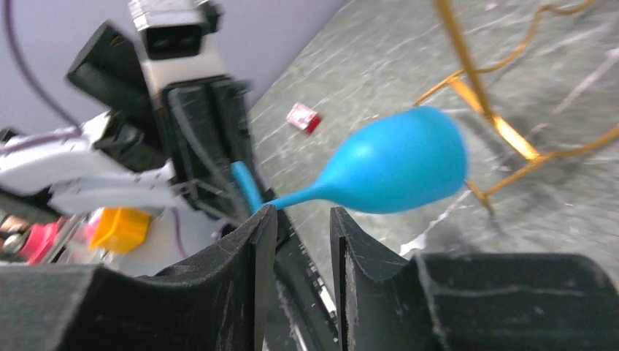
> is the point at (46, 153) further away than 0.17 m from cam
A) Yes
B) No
A
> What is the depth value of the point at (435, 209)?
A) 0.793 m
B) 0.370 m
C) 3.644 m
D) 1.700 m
B
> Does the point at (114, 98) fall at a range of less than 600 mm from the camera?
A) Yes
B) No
A
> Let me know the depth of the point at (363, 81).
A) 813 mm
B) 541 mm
B
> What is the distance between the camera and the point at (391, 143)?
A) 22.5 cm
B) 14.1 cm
A
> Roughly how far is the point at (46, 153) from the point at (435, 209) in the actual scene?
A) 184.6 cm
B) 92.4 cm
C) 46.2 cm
C
